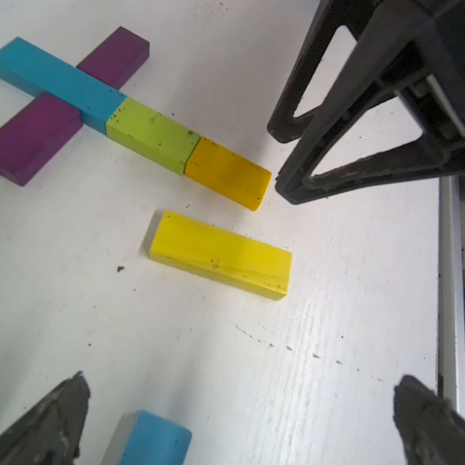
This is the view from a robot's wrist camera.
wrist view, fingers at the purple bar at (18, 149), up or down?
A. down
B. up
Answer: B
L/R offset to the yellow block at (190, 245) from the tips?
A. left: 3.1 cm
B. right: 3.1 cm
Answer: A
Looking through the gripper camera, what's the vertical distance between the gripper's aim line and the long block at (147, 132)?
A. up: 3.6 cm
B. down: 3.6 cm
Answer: A
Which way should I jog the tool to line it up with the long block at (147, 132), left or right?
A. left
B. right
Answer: A
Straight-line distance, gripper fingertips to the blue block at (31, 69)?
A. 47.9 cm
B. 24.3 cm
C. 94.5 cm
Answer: B
